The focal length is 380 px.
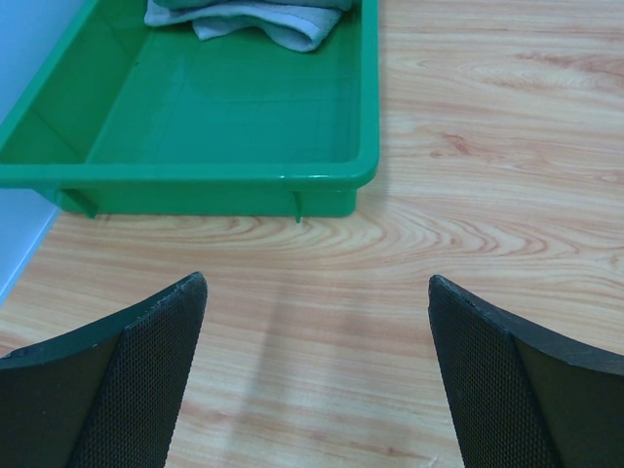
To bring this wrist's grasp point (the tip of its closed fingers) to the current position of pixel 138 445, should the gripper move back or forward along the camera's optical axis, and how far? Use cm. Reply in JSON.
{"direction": "back", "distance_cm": 5.4}

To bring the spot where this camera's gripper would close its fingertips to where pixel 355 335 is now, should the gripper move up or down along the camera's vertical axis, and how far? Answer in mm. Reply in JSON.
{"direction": "down", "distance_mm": 36}

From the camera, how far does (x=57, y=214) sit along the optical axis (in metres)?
0.287

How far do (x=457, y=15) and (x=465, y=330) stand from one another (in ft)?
1.188

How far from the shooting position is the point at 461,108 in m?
0.302

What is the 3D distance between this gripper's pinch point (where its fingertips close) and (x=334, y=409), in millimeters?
87

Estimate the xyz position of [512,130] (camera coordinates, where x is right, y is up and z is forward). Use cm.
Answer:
(14.6, 8.1, 28.5)

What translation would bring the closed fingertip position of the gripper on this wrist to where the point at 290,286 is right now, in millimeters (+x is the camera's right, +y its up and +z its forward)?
(-17, -10, 89)

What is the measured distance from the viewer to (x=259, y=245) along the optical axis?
0.839 feet

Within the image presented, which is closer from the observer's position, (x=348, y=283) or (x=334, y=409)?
(x=334, y=409)

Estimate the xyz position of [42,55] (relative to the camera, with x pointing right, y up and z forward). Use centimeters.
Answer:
(-22.9, 15.1, 31.2)

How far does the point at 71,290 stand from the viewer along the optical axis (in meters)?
0.252

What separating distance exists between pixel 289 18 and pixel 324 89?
0.074m

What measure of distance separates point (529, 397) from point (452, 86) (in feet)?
0.964

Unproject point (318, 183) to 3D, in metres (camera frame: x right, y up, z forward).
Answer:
(0.000, 0.029, 0.208)

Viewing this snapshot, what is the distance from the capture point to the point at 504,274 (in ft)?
0.749

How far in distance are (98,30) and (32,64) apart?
5.9 cm

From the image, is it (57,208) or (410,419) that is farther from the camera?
(57,208)

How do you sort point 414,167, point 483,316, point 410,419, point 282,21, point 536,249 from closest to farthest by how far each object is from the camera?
point 483,316 < point 410,419 < point 536,249 < point 414,167 < point 282,21

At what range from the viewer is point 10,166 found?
227 mm

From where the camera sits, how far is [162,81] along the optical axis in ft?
1.139

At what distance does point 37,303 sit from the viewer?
0.250 meters

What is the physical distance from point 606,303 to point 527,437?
7.11 inches

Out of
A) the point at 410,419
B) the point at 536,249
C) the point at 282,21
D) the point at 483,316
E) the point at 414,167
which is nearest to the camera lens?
the point at 483,316

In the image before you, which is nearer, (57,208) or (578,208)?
(578,208)

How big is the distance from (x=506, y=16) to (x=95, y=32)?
36.9cm

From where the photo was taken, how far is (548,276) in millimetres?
225
